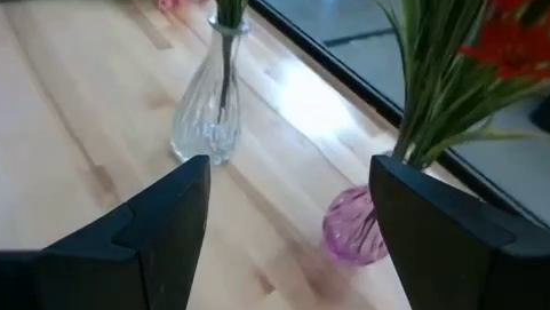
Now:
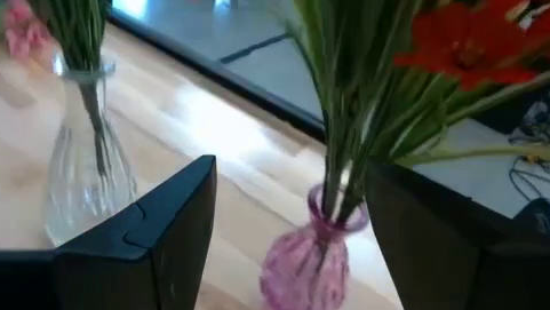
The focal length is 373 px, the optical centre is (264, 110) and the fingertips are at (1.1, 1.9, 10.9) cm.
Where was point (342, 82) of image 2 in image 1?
[419, 60]
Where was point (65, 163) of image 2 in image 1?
[198, 94]
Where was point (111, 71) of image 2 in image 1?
[247, 31]
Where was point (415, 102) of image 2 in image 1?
[475, 87]
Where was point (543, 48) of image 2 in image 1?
out of view
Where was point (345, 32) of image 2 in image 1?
[426, 24]
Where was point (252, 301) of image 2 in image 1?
[313, 236]
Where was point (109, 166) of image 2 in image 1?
[228, 104]
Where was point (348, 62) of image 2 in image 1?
[425, 46]
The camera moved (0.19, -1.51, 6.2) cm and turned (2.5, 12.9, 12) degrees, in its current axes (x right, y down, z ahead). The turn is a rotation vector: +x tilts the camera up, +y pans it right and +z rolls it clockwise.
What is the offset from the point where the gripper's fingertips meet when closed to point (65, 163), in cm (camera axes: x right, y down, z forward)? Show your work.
Same point in image 1: (198, 94)
Lens distortion: small
Corrected for the turn = (198, 94) rotated by (-2.5, -12.9, -12) degrees = (106, 134)
Shift in x = 106 − 65 = 41 px
Pixels from centre = 106 − 264 = -158 px
Depth = (focal length × move right − pixels from centre × move ahead) ÷ shift = (373 × 0.19 − (-158) × 6.2) ÷ 41 = (70.87 − (-979.6)) ÷ 41 = 1050.47 ÷ 41 = 25.6 cm
Right of the camera = (x − centre x) × depth ÷ focal length = (65 − 264) × 25.6 ÷ 373 = -13.7 cm
Down from the camera = (y − centre y) × depth ÷ focal length = (163 − 110) × 25.6 ÷ 373 = 3.6 cm
Offset = (right, down, depth) − fingertips = (-13.7, 3.6, 25.6) − (1.1, 1.9, 10.9) = (-14.8, 1.7, 14.7) cm
Between the fingers? no
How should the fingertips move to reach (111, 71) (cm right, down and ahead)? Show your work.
Same point in image 1: (247, 31)
Lens distortion: small
Corrected for the turn = (247, 31) rotated by (-2.5, -12.9, -12) degrees = (146, 59)
Shift in x = 146 − 111 = 35 px
Pixels from centre = 146 − 264 = -118 px
Depth = (focal length × move right − pixels from centre × move ahead) ÷ shift = (373 × 0.19 − (-118) × 6.2) ÷ 35 = (70.87 − (-731.6)) ÷ 35 = 802.47 ÷ 35 = 22.9 cm
Right of the camera = (x − centre x) × depth ÷ focal length = (111 − 264) × 22.9 ÷ 373 = -9.4 cm
Down from the camera = (y − centre y) × depth ÷ focal length = (71 − 110) × 22.9 ÷ 373 = -2.4 cm
Offset = (right, down, depth) − fingertips = (-9.4, -2.4, 22.9) − (1.1, 1.9, 10.9) = (-10.5, -4.3, 12.0) cm
Between the fingers? no
